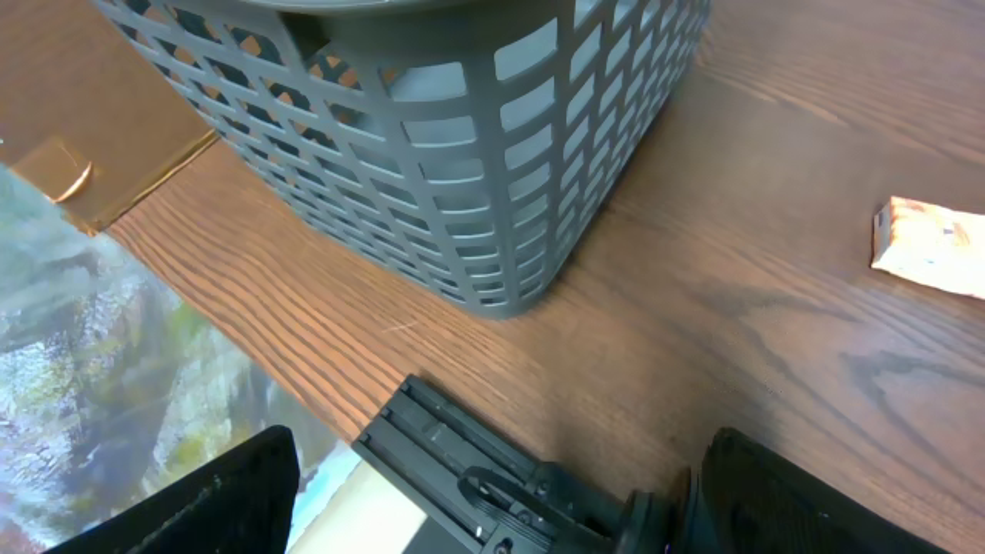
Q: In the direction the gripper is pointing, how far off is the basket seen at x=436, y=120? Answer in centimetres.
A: 11.0
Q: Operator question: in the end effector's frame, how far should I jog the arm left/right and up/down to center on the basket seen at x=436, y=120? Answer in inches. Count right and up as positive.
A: -0.8, 1.8
